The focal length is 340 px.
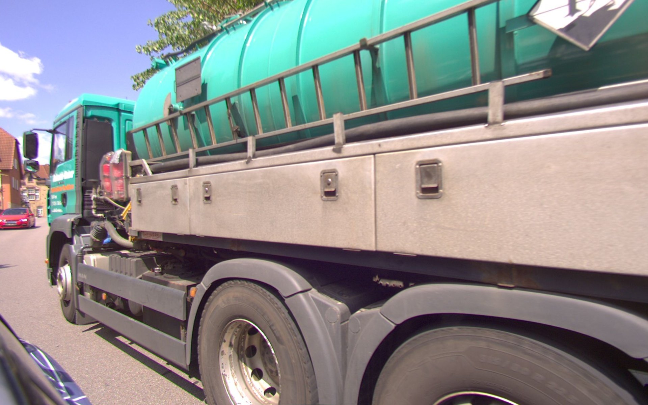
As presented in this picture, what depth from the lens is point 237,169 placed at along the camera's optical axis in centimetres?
191

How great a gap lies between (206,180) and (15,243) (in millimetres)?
17925

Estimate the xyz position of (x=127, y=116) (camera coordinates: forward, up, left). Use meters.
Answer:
(4.31, 1.05, 2.45)

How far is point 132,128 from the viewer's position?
14.3 ft

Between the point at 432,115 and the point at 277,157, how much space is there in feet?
3.19

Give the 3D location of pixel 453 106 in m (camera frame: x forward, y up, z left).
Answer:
(1.34, 0.37, -0.53)

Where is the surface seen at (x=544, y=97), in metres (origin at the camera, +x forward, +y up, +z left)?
(1.12, 0.34, -0.75)

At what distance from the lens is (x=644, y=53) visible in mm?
1132

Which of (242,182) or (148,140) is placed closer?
(242,182)

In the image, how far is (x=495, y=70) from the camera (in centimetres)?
126

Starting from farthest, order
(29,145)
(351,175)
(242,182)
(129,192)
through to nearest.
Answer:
(29,145)
(129,192)
(242,182)
(351,175)

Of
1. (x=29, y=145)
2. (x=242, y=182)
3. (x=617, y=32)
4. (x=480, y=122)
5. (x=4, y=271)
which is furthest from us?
(x=4, y=271)

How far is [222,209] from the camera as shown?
215 centimetres

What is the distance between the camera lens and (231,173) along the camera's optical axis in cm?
194

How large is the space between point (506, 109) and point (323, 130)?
1221 mm

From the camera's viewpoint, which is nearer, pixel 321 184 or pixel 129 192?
pixel 321 184

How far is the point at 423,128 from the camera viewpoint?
3.88 ft

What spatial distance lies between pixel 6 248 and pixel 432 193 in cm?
1713

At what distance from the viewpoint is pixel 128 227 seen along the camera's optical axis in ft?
10.9

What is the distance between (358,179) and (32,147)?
515 cm

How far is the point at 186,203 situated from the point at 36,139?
401 cm

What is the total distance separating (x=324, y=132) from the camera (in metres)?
2.02
